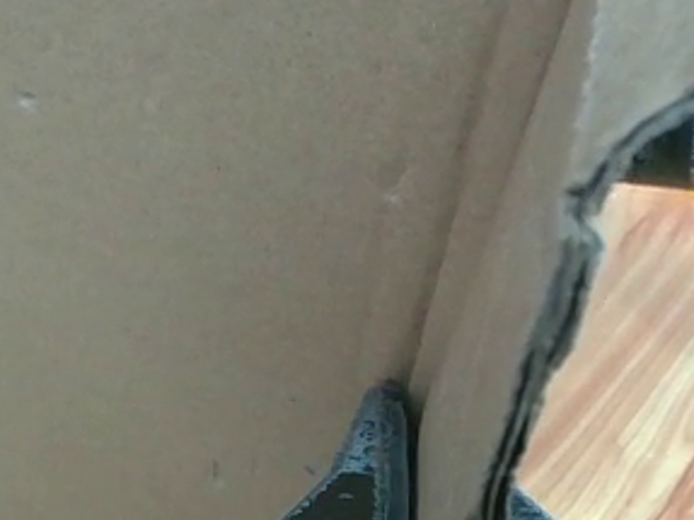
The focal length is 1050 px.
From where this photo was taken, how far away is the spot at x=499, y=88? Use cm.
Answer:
11.5 centimetres
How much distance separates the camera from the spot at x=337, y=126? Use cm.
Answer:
12.6 centimetres
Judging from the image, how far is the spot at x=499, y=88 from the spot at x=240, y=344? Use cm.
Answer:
5.5 centimetres
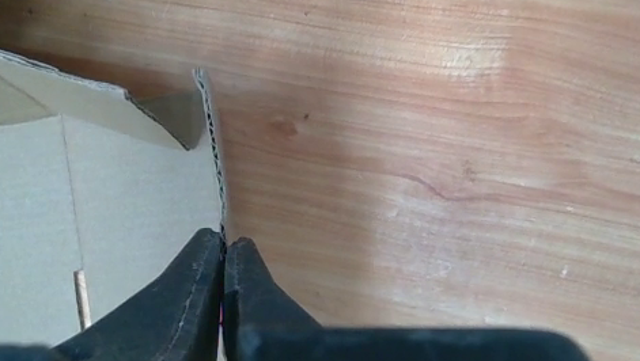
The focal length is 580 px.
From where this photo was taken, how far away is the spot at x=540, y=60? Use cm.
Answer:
19.7 centimetres
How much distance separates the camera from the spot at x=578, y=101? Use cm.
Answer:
19.7 centimetres
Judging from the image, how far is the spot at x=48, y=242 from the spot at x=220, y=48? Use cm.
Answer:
9.7 centimetres
